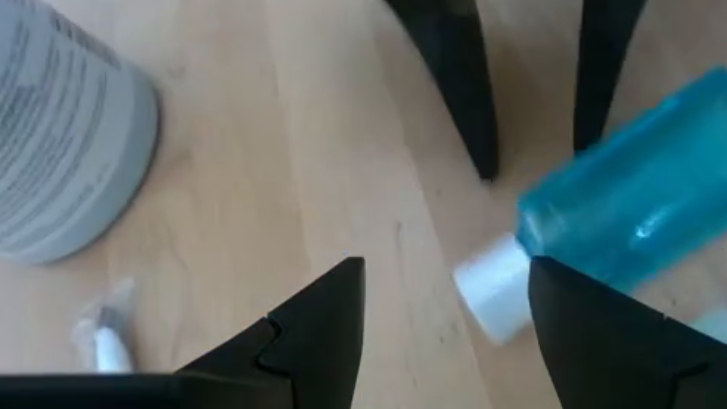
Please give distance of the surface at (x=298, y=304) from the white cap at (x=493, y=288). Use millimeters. The distance of the surface at (x=298, y=304) from the white cap at (x=493, y=288) is about 66 millimetres.
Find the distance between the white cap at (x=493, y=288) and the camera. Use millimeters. In this image, the depth of the white cap at (x=493, y=288) is roughly 128 millimetres.
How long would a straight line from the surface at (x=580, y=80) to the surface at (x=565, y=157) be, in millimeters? A string stretched from the surface at (x=580, y=80) to the surface at (x=565, y=157) would measure 29 millimetres.
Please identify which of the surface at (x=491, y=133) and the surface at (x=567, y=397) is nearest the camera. Of the surface at (x=491, y=133) and the surface at (x=567, y=397), the lower depth value goes to the surface at (x=567, y=397).
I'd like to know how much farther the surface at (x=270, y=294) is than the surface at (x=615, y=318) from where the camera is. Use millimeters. The depth of the surface at (x=270, y=294) minus the depth of the surface at (x=615, y=318) comes out to 102 millimetres.
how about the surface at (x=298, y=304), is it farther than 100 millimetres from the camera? No
